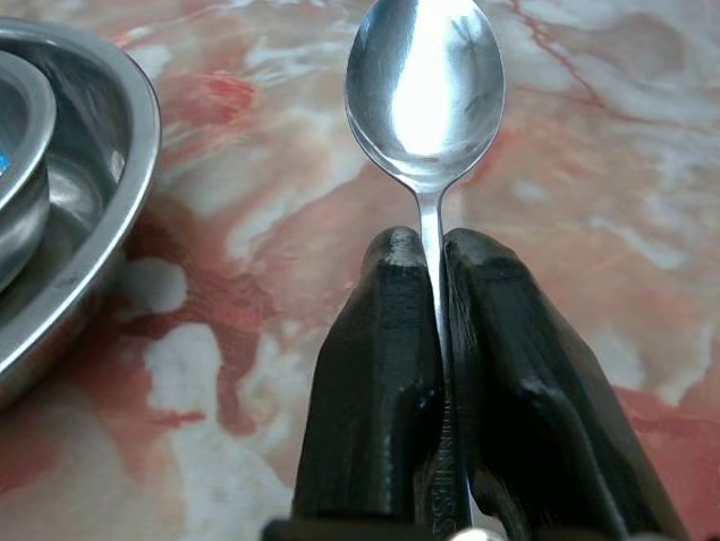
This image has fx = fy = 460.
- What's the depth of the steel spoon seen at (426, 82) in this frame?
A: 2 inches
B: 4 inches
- B
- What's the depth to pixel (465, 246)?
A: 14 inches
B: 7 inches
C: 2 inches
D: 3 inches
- D
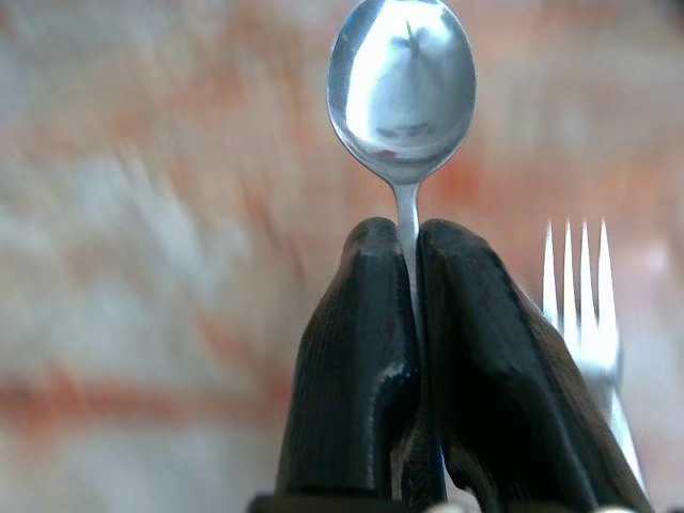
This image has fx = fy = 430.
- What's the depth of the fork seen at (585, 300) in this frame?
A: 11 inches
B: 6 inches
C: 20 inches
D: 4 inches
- B
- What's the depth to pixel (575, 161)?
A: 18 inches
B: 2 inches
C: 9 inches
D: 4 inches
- C
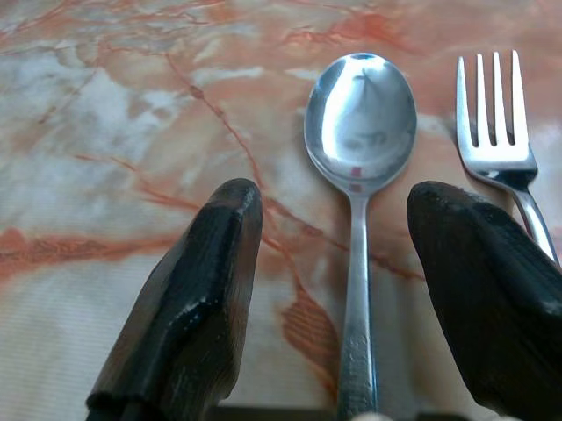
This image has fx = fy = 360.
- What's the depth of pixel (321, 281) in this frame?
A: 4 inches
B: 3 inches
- A
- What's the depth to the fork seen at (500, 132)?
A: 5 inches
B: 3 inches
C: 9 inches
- A
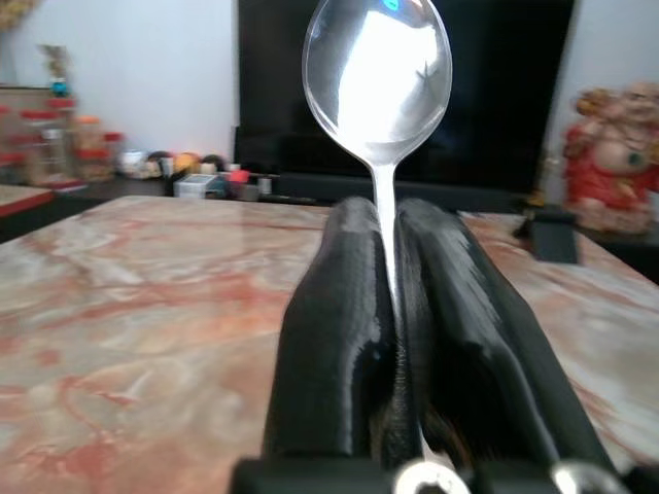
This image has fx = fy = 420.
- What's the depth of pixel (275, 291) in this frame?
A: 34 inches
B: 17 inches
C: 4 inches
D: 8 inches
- B
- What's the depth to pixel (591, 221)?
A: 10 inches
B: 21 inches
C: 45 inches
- C
